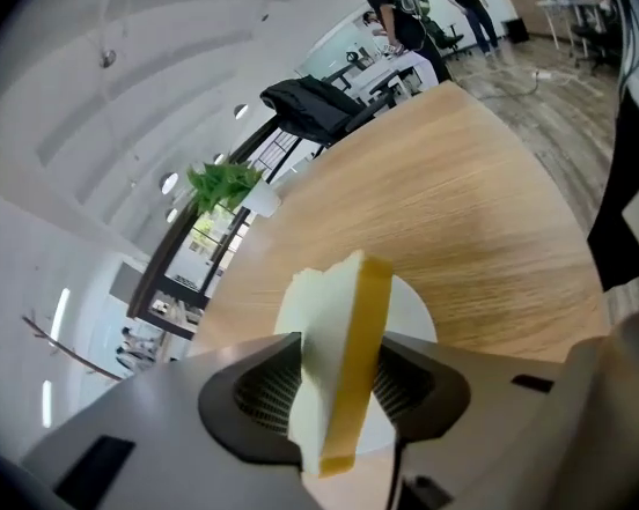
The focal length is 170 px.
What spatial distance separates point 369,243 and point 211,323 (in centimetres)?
52.6

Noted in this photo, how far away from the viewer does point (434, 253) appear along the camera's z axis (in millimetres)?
136

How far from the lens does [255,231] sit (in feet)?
1.997

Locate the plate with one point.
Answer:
(413, 310)

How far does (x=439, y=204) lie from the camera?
153 mm

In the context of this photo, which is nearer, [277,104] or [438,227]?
[438,227]

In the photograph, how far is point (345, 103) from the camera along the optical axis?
0.911 meters

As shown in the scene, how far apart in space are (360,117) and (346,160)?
0.442 m

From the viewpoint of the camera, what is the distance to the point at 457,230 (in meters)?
0.127

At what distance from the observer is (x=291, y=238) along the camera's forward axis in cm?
36.4

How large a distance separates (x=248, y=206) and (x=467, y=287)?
550 mm

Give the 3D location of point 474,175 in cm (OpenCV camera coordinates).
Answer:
(16.1, -8.4, 13.3)

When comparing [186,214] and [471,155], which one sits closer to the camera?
[471,155]

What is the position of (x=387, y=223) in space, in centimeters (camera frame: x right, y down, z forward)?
(8.0, -3.7, 19.4)

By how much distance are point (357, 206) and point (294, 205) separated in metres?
0.244

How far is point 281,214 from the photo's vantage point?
49.2cm

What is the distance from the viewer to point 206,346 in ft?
1.373

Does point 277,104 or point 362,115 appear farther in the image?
point 277,104
